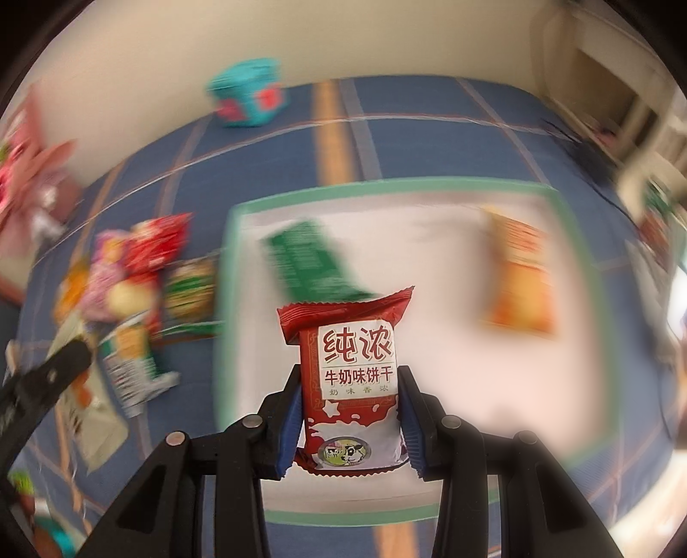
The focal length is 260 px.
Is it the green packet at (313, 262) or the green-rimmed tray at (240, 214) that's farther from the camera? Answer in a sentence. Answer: Of the green packet at (313, 262) and the green-rimmed tray at (240, 214), the one sitting further away is the green-rimmed tray.
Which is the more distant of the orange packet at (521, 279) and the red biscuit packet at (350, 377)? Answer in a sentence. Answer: Between the red biscuit packet at (350, 377) and the orange packet at (521, 279), the one that lies farther from the camera is the orange packet.
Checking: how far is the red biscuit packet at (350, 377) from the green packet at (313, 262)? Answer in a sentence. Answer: The real-world distance between the red biscuit packet at (350, 377) and the green packet at (313, 262) is approximately 9.6 centimeters.
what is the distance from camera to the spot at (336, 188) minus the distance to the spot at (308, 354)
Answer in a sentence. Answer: In this image, the spot at (336, 188) is behind the spot at (308, 354) by roughly 9.7 centimeters.
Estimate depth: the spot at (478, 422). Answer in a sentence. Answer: The distance between the lens and the spot at (478, 422) is 15.0 centimeters.
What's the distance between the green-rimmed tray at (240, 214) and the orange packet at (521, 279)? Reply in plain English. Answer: Straight-line distance, the green-rimmed tray at (240, 214) to the orange packet at (521, 279): 22.2 centimeters.
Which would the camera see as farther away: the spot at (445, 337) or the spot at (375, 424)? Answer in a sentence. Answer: From the camera's viewpoint, the farther of the spot at (445, 337) and the spot at (375, 424) is the spot at (445, 337).
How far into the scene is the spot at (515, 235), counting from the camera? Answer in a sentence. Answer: Relative to the camera, the spot at (515, 235) sits at a depth of 15.1 centimeters.
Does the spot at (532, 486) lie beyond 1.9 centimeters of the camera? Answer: yes
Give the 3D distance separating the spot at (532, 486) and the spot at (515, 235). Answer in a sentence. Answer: The straight-line distance between the spot at (532, 486) and the spot at (515, 235) is 15.9 centimeters.
